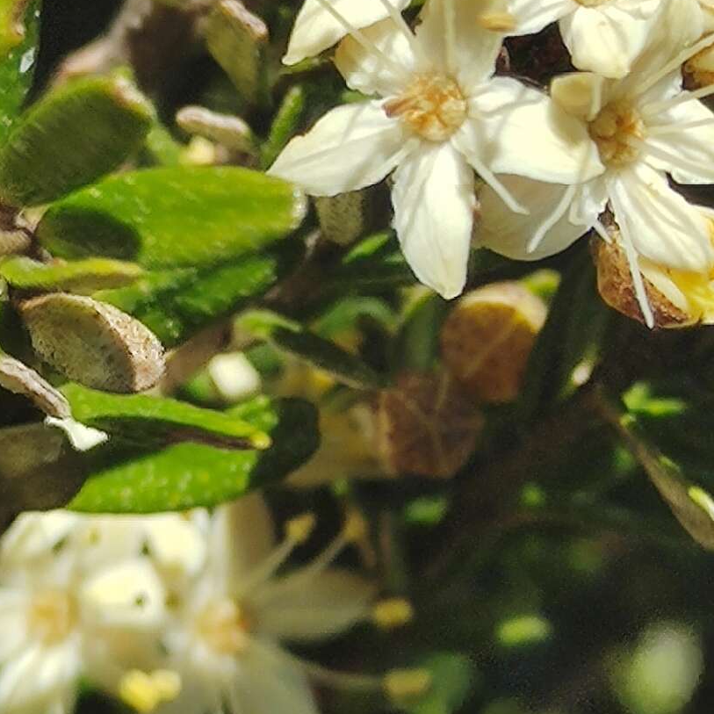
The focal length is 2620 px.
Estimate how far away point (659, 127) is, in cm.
10.9
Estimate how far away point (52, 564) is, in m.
0.139
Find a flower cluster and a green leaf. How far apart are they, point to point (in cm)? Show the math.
Flower cluster: at (550, 40), depth ≈ 11.0 cm
Green leaf: at (174, 215), depth ≈ 10.5 cm
Offset in the image plane ≈ 1.7 cm
Depth offset = 11.0 − 10.5 = 0.5 cm
Straight-line distance = √(offset in the image plane² + depth offset²) = √(1.7² + 0.5²) = 1.8 cm
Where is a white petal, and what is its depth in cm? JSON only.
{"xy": [435, 215], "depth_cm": 10.7}
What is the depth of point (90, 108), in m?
0.099
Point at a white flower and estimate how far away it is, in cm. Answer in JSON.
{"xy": [433, 129], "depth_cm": 10.7}
